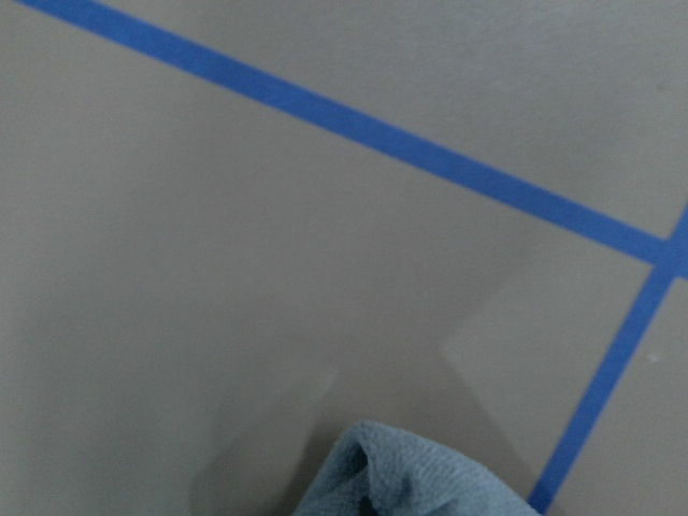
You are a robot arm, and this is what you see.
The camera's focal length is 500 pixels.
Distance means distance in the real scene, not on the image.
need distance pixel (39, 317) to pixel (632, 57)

Somewhere around 22.6 cm.

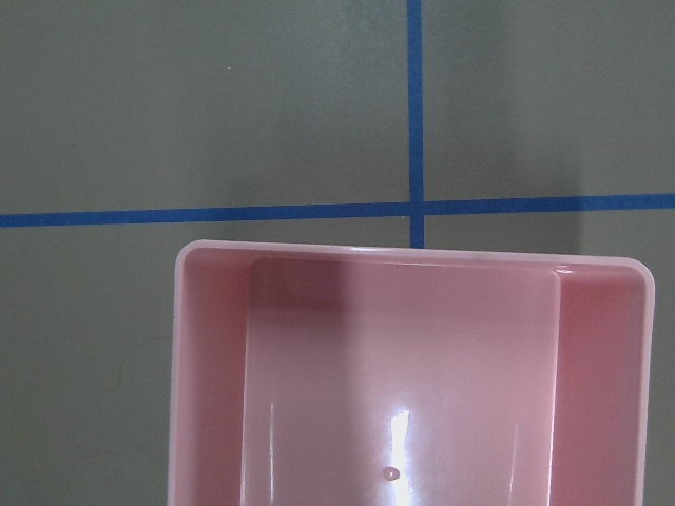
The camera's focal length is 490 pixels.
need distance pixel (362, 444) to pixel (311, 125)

Somewhere around 23.6 cm.

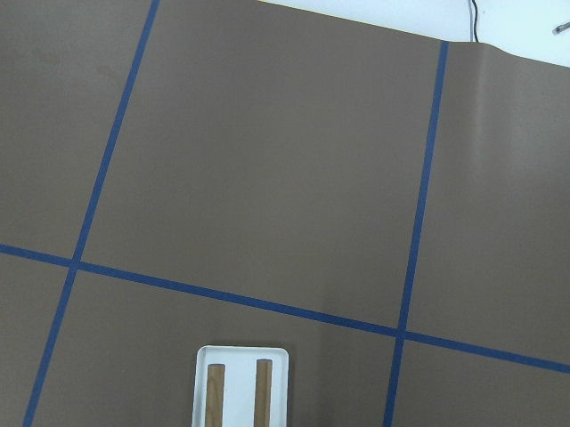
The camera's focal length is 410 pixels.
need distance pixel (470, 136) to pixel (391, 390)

Somewhere around 33.8 cm.

